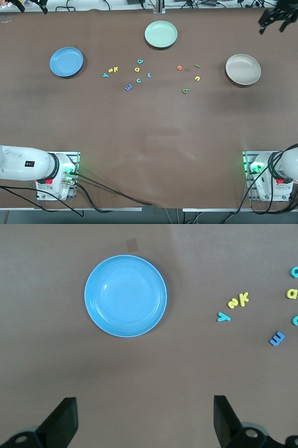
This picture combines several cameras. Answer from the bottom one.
Q: I'm trying to aim at the blue plate at (125, 296) — tell me the sideways and up/down shift. Use a full sentence.
A: To point right at the blue plate at (125, 296), I need to shift 8cm to the left and 7cm up.
Q: How far is the blue plate at (125, 296) from me, looking through this camera? Use a full sentence.
A: The blue plate at (125, 296) is at a depth of 57cm.
